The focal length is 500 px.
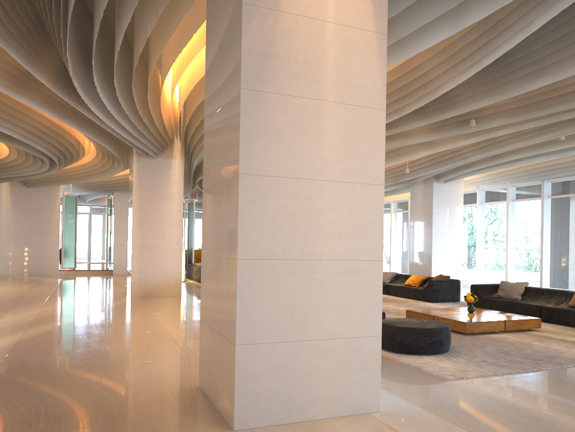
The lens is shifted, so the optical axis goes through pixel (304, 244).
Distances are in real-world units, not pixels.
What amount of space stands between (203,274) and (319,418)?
1704 mm

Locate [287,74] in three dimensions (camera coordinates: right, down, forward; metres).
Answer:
(-0.13, -1.29, 3.79)

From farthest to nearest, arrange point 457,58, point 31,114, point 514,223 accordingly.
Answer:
1. point 514,223
2. point 31,114
3. point 457,58

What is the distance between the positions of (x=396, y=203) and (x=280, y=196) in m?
19.5

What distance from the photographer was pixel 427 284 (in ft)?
41.2

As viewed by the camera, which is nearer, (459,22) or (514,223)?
(459,22)

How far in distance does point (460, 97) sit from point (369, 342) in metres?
5.10

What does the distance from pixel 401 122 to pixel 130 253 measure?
7.58 metres

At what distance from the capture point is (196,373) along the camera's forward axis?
17.2 ft

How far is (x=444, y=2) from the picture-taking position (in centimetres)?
469

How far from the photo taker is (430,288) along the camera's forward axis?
12.4m

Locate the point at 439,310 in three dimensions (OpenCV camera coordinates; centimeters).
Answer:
(247, 121, 912)

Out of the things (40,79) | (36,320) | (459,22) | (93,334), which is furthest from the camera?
(36,320)

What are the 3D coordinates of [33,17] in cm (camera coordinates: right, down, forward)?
(-312, -261, 573)

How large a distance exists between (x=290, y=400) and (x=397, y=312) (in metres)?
6.94

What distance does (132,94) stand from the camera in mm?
9395

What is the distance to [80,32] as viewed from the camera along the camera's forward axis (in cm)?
716

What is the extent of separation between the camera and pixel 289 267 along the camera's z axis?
3.80m

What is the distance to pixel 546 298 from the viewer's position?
396 inches

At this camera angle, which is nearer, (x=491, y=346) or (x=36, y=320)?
(x=491, y=346)

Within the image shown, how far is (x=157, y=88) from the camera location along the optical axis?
411 inches

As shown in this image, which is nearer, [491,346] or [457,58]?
[457,58]

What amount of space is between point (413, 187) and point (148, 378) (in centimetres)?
1362
